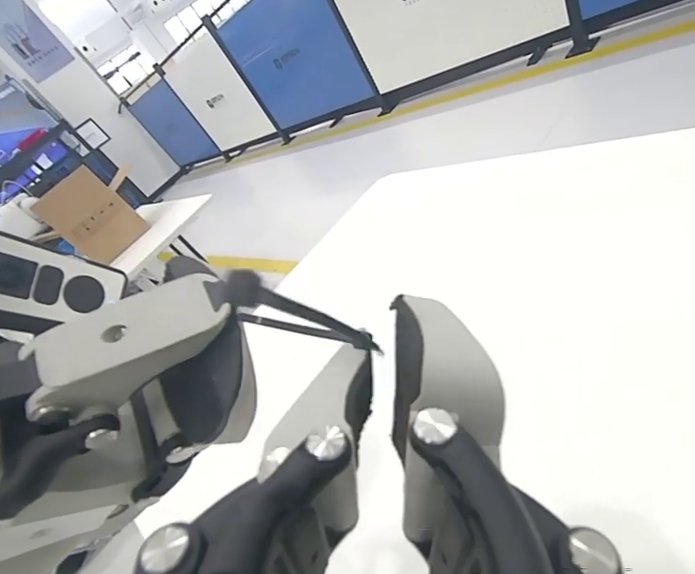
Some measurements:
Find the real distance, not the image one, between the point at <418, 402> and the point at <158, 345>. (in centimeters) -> 7.2cm
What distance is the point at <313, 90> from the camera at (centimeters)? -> 394.3cm
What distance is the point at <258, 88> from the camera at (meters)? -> 4.293m
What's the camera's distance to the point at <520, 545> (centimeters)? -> 5.8cm
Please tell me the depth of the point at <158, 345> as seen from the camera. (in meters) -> 0.120m
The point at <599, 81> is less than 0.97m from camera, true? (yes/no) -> no
